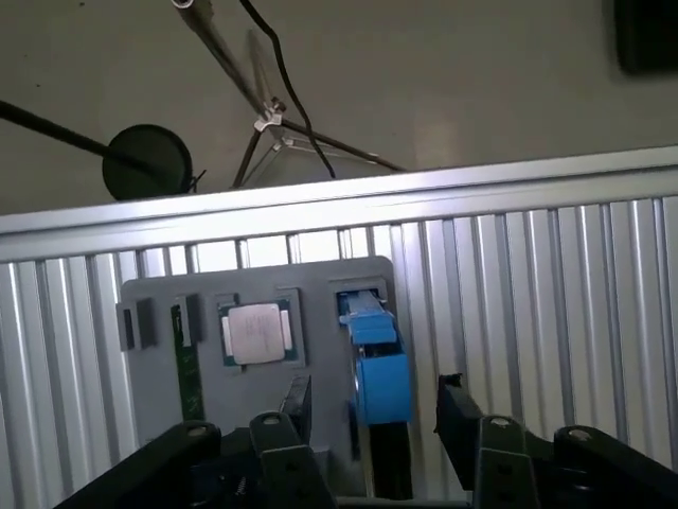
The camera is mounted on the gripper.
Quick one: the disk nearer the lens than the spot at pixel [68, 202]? yes
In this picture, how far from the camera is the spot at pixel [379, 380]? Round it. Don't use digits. six inches
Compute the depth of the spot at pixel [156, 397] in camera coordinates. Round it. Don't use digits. twelve inches
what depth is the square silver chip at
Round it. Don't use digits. twelve inches
